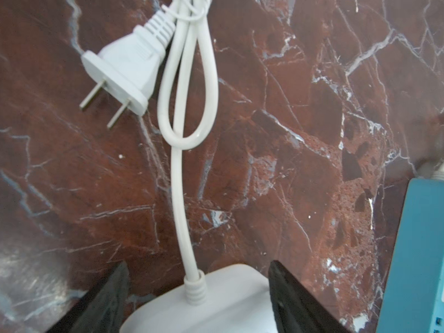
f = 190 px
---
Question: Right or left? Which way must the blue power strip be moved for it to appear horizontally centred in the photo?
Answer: Left

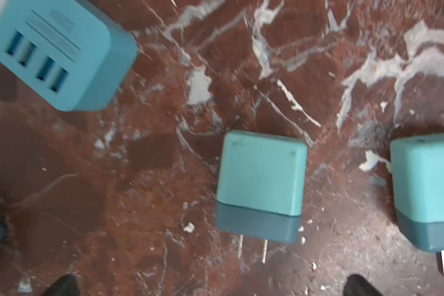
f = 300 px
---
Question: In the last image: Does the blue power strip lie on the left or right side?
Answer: Left

